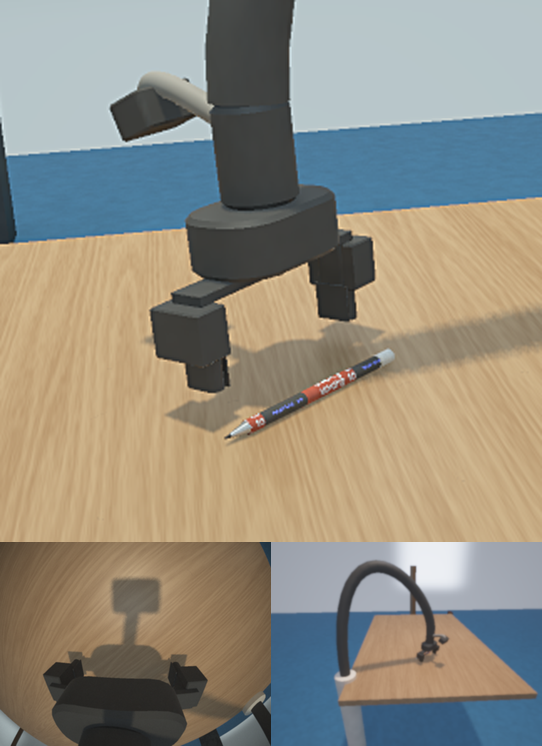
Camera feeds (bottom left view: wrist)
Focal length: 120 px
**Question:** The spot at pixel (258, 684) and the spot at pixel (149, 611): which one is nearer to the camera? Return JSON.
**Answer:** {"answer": "spot at pixel (149, 611)"}

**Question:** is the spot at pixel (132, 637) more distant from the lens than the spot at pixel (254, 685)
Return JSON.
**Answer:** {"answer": false}

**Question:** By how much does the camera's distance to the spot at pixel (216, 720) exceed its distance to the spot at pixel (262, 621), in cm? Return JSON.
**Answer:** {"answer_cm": 11.2}

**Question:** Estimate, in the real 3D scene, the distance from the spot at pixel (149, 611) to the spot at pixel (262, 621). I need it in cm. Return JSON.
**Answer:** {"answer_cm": 19.9}

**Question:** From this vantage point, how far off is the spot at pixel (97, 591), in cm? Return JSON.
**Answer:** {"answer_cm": 11.4}

